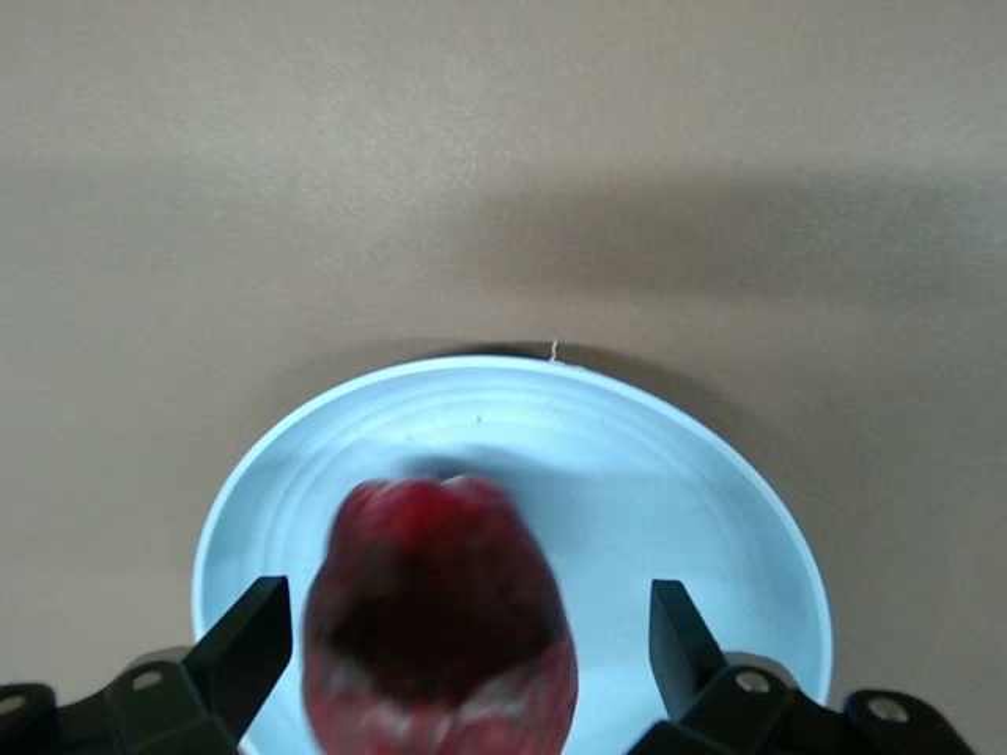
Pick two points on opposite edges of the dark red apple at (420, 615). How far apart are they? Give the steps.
Physical size ~ 6.3 cm
Edges: (306, 615), (565, 615)
Apparent size = 565 - 306 = 259 px
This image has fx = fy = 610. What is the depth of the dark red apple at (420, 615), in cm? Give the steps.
Distance from the camera = focal length * physical size / apparent size = 610 * 6.3 / 259 = 14.8 cm
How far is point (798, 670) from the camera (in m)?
0.185
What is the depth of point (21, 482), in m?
0.223
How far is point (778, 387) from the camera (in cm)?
18.1
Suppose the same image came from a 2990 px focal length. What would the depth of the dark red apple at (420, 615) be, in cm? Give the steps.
Distance from the camera = focal length * physical size / apparent size = 2990 * 6.3 / 259 = 72.7 cm
